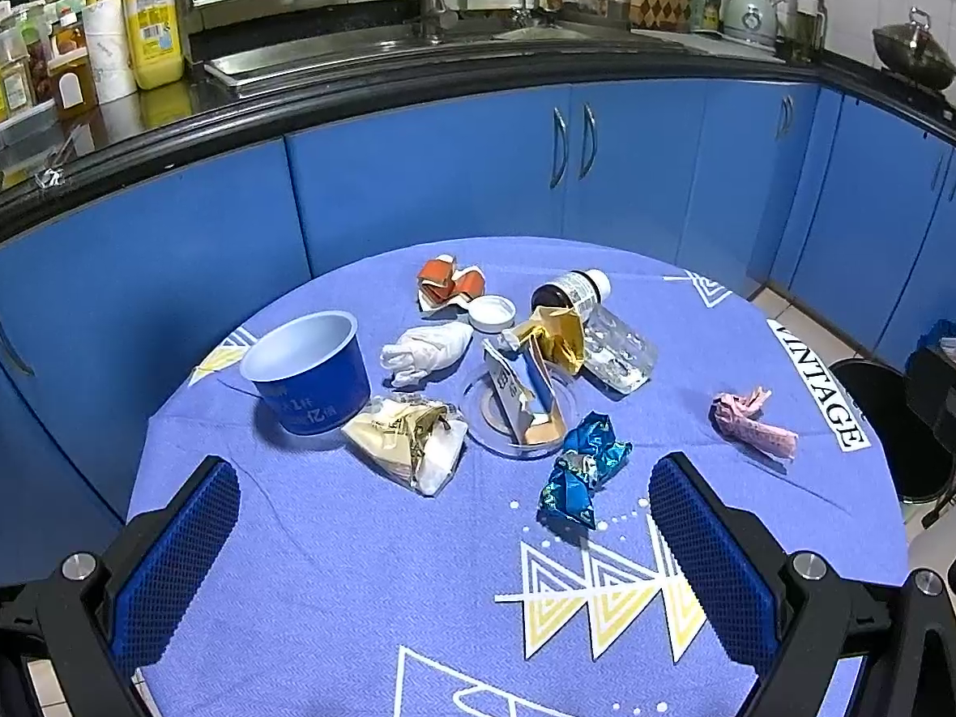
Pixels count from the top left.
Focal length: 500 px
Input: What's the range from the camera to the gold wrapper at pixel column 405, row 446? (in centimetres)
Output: 30.5 centimetres
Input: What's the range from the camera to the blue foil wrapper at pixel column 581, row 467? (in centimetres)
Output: 27.9 centimetres
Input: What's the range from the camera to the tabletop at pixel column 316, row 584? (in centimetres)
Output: 25.0 centimetres
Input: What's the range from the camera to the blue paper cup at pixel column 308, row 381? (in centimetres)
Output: 29.6 centimetres
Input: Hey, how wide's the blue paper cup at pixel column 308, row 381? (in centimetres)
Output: 7.3 centimetres
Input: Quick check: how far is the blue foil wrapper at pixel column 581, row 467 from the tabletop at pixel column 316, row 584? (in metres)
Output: 0.168 metres
